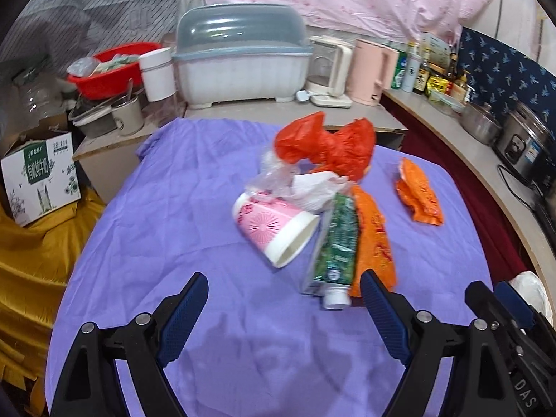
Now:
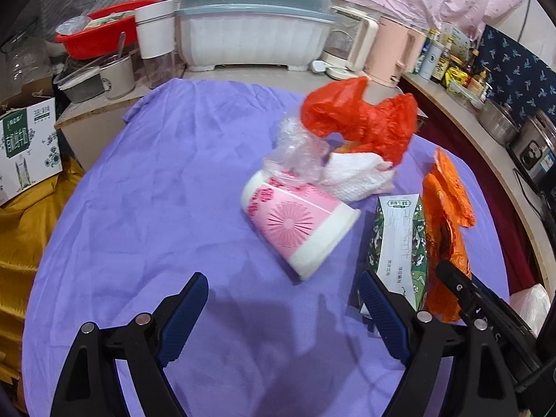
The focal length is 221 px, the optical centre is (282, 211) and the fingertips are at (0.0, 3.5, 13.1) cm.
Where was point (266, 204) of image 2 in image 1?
[248, 215]
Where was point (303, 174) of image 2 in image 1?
[275, 192]
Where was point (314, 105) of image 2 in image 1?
[281, 141]
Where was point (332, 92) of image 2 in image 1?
[294, 129]
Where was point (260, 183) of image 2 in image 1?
[244, 201]
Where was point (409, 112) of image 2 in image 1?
[364, 133]
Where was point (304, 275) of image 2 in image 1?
[278, 264]
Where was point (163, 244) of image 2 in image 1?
[177, 248]
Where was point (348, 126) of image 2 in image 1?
[311, 152]
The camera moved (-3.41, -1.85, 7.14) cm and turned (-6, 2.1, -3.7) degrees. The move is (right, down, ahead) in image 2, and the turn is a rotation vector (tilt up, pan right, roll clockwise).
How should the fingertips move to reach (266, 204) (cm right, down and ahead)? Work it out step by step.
In image 1: (248, 215)
Lens distortion: small
Without the rotation = (248, 215) rotated by (6, -2.1, 3.7) degrees = (240, 189)
Shift in x = 240 - 266 = -26 px
Pixels from centre = 240 - 282 = -42 px
Depth = (focal length * move right - pixels from centre * move ahead) / shift = (221 * (-3.41) - (-42) * 7.14) / (-26) = (-753.61 - (-299.88)) / (-26) = -453.73 / (-26) = 17.5 cm
Right of the camera = (x - centre x) * depth / focal length = (266 - 282) * 17.5 / 221 = -1.3 cm
Down from the camera = (y - centre y) * depth / focal length = (204 - 211) * 17.5 / 221 = -0.6 cm
From the fingertips = (right, down, depth) - fingertips = (-1.3, -0.6, 17.5) - (0.0, 3.5, 13.1) = (-1.3, -4.1, 4.4) cm
Would closing now pinch that exact spot? no
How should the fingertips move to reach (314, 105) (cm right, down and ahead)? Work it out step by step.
In image 1: (281, 141)
Lens distortion: too large to triangulate
Estimated depth ~ 19.0 cm
Right of the camera ~ 3.1 cm
Down from the camera ~ -10.0 cm
From the fingertips = (right, down, depth) - fingertips = (3.1, -10.0, 19.0) - (0.0, 3.5, 13.1) = (3.1, -13.5, 5.9) cm
Would closing now pinch that exact spot? no
